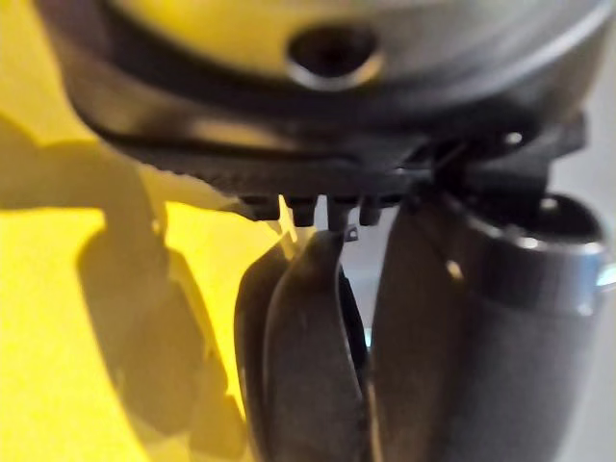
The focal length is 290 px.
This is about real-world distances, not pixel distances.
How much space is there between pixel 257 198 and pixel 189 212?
3.9cm

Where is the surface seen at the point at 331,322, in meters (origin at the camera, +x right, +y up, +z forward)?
(0.004, -0.028, 0.104)

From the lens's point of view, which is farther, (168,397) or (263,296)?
(263,296)

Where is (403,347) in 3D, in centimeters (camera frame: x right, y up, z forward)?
(1.8, -2.2, 6.3)

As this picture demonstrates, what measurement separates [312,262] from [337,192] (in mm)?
47

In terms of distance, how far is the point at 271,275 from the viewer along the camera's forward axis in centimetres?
14.5

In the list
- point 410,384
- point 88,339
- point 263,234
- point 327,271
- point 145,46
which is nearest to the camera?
point 145,46

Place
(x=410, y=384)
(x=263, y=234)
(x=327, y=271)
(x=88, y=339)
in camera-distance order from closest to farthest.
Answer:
(x=410, y=384)
(x=88, y=339)
(x=327, y=271)
(x=263, y=234)

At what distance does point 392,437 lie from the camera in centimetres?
6.8

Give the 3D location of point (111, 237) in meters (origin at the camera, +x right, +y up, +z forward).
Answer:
(-0.068, 0.003, 0.094)

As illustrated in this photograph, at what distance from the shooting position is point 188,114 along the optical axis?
48 mm

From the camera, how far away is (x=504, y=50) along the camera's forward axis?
0.042 metres

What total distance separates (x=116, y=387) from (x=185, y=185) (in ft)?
0.248

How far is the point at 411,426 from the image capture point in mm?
62

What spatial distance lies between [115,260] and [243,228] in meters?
0.061

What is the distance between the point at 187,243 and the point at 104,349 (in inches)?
1.84

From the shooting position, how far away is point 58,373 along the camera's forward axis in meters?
0.083

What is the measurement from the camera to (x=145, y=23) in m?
0.040

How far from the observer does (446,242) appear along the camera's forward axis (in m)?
0.053

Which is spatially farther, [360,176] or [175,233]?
[175,233]

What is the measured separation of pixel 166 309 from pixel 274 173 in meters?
0.075

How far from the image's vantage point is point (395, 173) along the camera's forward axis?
0.064m
